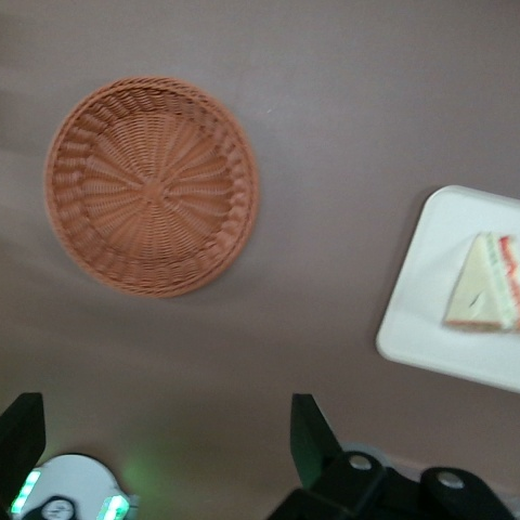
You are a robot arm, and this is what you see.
For the basket at 152,190, the width is 0.291 m.
The picture puts the basket at 152,190 at a depth of 0.611 m.
